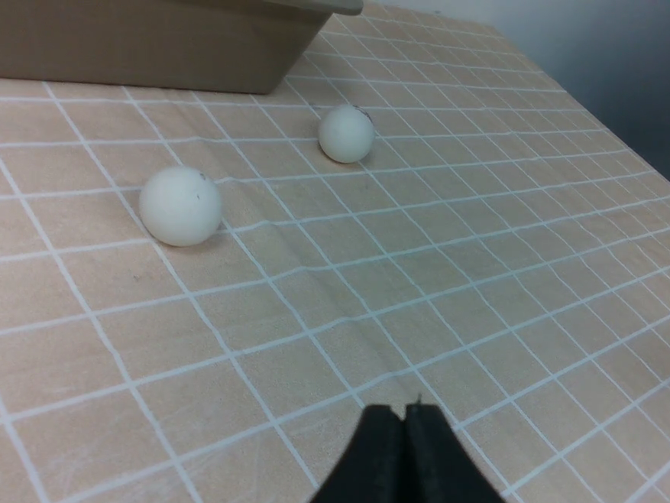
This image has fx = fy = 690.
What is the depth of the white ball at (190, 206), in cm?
32.0
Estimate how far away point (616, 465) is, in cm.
38.5
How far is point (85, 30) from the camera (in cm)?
37.4
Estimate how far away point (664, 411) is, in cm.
44.8
